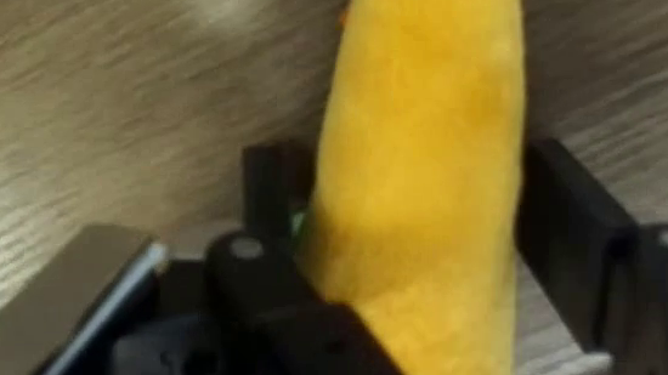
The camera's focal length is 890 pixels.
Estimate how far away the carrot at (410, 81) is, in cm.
15.2
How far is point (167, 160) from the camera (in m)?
0.185
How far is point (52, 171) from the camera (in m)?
0.189
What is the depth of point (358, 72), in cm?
15.6
